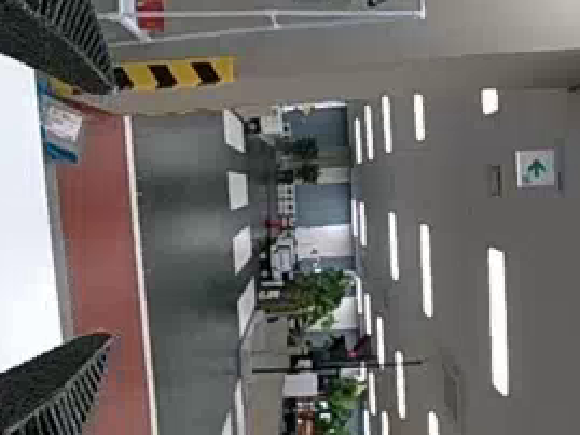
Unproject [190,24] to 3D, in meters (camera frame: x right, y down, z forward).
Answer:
(-0.415, -0.810, 1.952)

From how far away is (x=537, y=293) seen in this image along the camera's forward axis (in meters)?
3.340

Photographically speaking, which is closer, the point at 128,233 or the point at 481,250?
the point at 128,233

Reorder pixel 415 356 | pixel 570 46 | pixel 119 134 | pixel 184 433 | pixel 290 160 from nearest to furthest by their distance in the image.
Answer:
pixel 570 46 → pixel 119 134 → pixel 184 433 → pixel 415 356 → pixel 290 160

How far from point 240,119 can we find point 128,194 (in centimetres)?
582.0

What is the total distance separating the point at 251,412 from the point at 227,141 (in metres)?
4.095

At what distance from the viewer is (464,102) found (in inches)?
181.03

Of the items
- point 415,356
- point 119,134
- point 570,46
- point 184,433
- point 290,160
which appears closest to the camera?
point 570,46

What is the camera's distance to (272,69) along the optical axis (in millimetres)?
1988

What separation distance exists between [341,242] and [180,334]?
29.606 feet

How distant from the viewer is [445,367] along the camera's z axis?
228.12 inches

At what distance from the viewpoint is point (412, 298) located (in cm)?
754.5

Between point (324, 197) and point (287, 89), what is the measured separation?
33.923 feet

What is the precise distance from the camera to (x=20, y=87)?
1.519 ft

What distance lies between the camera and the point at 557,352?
3101mm

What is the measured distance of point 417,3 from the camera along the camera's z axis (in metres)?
1.923

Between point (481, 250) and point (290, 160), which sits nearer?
point (481, 250)

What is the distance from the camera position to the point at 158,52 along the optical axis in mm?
1980

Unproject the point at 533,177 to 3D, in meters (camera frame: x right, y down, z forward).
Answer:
(1.522, -0.250, 2.876)

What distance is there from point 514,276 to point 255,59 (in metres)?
2.836

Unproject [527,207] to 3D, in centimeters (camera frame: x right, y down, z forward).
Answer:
(174.9, -7.2, 339.9)

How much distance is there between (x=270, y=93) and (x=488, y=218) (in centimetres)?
265.3
